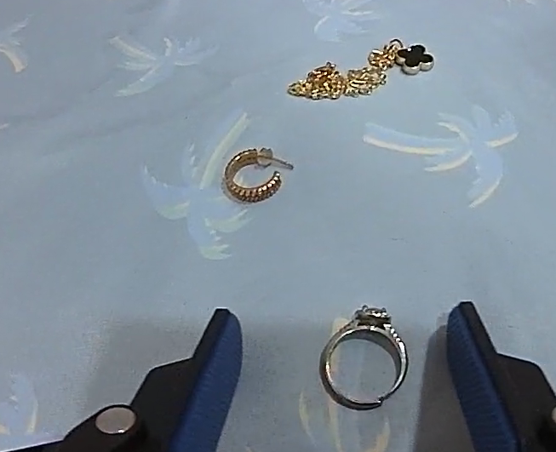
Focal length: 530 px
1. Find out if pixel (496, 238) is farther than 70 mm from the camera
yes
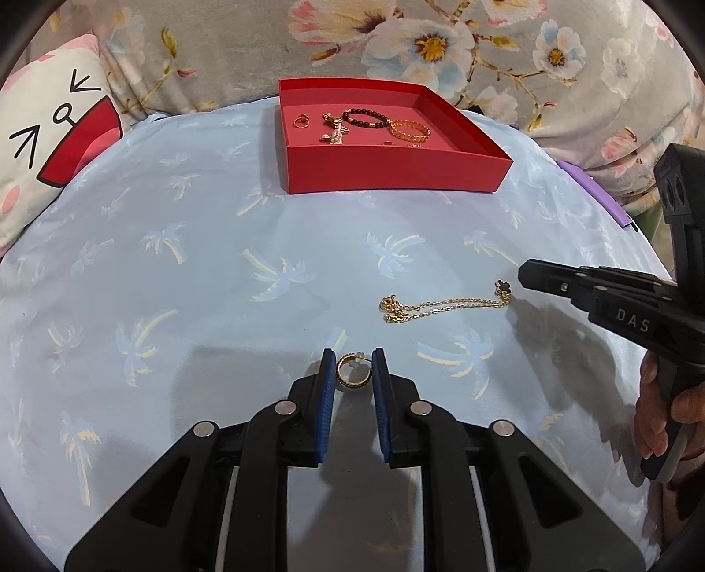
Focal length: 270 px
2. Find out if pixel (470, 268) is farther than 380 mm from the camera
no
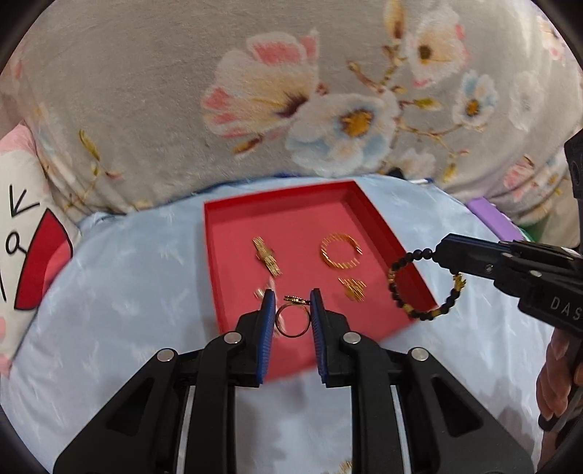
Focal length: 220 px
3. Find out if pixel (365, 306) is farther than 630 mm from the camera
no
